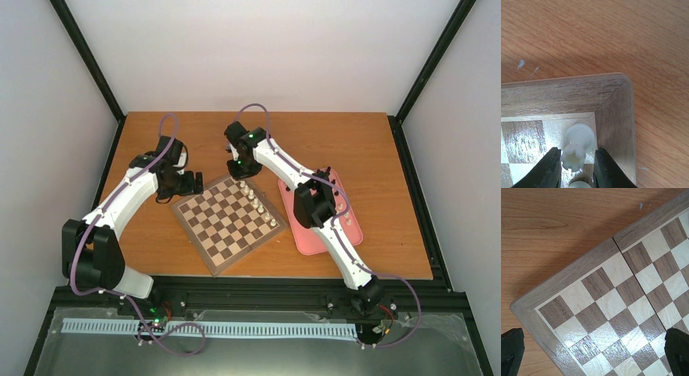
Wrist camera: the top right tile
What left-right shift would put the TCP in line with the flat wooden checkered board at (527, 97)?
It comes to 32 millimeters left.

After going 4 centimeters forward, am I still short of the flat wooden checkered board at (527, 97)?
no

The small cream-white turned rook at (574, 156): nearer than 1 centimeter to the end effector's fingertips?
no

